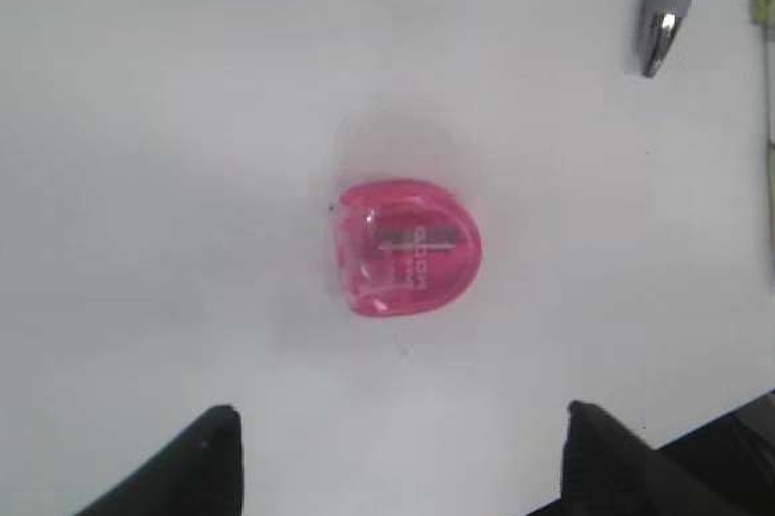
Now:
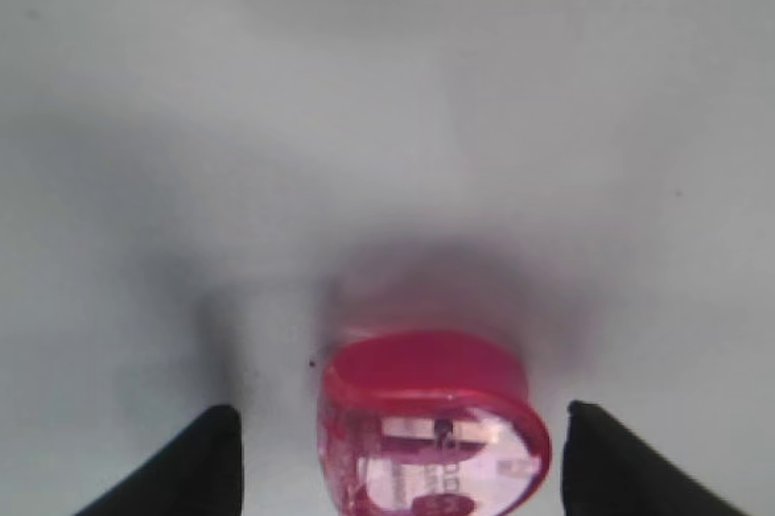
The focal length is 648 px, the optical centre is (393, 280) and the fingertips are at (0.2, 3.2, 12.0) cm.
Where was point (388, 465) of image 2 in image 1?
[383, 258]
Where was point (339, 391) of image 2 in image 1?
[350, 208]
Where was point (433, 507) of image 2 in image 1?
[411, 280]
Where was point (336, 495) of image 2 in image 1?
[346, 288]
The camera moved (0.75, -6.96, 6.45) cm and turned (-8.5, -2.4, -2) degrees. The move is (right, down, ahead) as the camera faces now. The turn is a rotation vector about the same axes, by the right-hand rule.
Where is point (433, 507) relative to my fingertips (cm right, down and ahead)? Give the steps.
Same point in image 1: (411, 280)
Lens distortion: small
With the camera's turn undone = (411, 280) rotated by (8.5, 2.4, 2) degrees = (440, 184)
Shift in y = 184 − 507 = -323 px
Pixels from centre = 184 − 280 = -96 px
Depth = (focal length × move down − pixels from centre × move ahead) ÷ shift = (648 × (-6.96) − (-96) × 6.45) ÷ (-323) = (-4510.08 − (-619.2)) ÷ (-323) = -3890.88 ÷ (-323) = 12.0 cm
Right of the camera = (x − centre x) × depth ÷ focal length = (433 − 393) × 12.0 ÷ 648 = 0.7 cm
Down from the camera = (y − centre y) × depth ÷ focal length = (507 − 280) × 12.0 ÷ 648 = 4.2 cm
From the fingertips = (right, down, depth) − fingertips = (0.7, 4.2, 12.0) − (0.2, 3.2, 12.0) = (0.5, 1.0, 0.0) cm
Between the fingers? yes
